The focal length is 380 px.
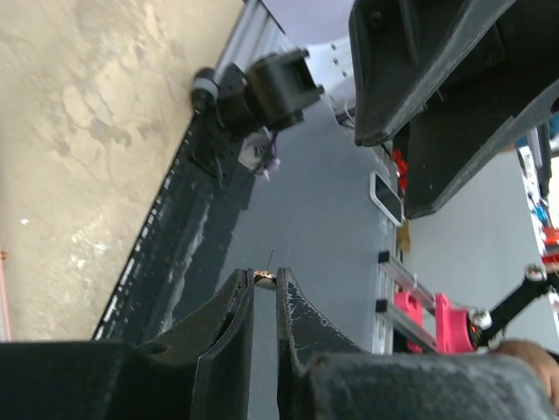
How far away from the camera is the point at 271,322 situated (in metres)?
0.088

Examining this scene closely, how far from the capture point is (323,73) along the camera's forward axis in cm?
44.9

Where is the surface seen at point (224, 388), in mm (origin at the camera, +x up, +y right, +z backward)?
(-25, -8, -52)

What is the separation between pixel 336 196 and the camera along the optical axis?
0.743m

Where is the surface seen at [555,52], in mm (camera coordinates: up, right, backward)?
(68, 120, -161)

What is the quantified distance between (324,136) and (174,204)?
411mm

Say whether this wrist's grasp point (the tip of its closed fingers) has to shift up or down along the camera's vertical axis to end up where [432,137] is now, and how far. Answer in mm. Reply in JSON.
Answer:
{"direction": "up", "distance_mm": 60}

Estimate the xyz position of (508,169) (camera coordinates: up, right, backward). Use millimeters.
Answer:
(286, 1613, -2599)

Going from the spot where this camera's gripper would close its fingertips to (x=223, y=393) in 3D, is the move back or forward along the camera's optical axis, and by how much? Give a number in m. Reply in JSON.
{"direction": "back", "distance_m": 0.096}

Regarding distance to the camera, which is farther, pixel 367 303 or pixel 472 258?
pixel 472 258

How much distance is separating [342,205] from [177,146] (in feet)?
1.262

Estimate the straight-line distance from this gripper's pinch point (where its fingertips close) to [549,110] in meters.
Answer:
0.139

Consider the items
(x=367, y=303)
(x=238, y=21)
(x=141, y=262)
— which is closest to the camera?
(x=141, y=262)

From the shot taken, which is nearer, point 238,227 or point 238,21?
point 238,227

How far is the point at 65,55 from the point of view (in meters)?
0.385

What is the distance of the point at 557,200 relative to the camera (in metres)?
2.553

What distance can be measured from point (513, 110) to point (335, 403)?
165 millimetres

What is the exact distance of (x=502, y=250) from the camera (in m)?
2.363

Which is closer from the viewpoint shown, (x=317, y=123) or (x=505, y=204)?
(x=317, y=123)

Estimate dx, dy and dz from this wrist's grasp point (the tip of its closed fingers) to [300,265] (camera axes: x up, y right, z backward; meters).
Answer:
(-0.062, 0.040, -0.449)

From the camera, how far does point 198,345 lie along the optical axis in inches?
2.88

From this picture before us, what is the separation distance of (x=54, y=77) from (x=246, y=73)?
0.667 feet

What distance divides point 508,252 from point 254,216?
2.349m

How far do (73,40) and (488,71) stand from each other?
1.315 ft

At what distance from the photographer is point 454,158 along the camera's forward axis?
156 mm

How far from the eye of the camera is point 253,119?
0.492 m

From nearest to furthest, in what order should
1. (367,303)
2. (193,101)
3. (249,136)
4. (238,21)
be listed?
(193,101), (249,136), (238,21), (367,303)
